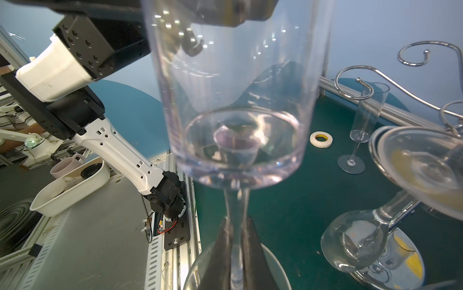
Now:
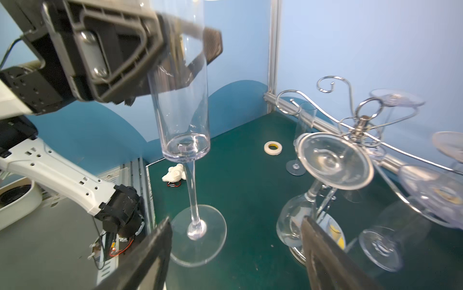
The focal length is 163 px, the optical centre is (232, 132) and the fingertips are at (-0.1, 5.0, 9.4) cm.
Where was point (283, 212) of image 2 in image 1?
[335, 224]
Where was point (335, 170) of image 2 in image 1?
[445, 186]
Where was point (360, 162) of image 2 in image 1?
out of view
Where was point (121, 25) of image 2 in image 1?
out of view
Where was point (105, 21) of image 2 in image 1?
out of view
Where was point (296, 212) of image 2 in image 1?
[349, 225]
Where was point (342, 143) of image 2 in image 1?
[451, 142]
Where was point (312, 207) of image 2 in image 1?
[381, 228]
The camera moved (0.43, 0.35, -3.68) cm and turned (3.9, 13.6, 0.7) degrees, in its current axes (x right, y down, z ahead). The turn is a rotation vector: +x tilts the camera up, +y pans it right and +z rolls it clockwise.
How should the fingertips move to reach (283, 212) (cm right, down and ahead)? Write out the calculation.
Same point in image 1: (335, 224)
Lens distortion: small, but non-square pixels can throw off triangulation
Depth ~ 28.1 cm
Right of the camera ~ 8.9 cm
Down from the camera ~ 12.9 cm
From the fingertips = (right, down, depth) - fingertips = (8.9, 12.9, 28.1) - (-0.1, 5.0, 9.4) = (9.0, 7.9, 18.7) cm
Would closing now pinch that exact spot? no
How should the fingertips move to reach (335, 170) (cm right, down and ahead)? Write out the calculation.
Same point in image 1: (445, 186)
Lens distortion: small
Corrected for the turn = (445, 186) rotated by (-3.9, -13.6, -0.7) degrees = (367, 183)
Disparity in x = 367 - 335 = 32 px
Pixels from centre = 367 - 232 = 135 px
Depth = (focal length * move right - pixels from centre * move ahead) / disparity = (163 * 0.43 - 135 * (-3.68)) / 32 = (70.09 - (-496.8)) / 32 = 566.89 / 32 = 17.7 cm
Right of the camera ~ 11.2 cm
Down from the camera ~ 3.9 cm
From the fingertips = (right, down, depth) - fingertips = (11.2, 3.9, 17.7) - (-0.1, 5.0, 9.4) = (11.3, -1.1, 8.3) cm
Would closing now pinch that exact spot? no
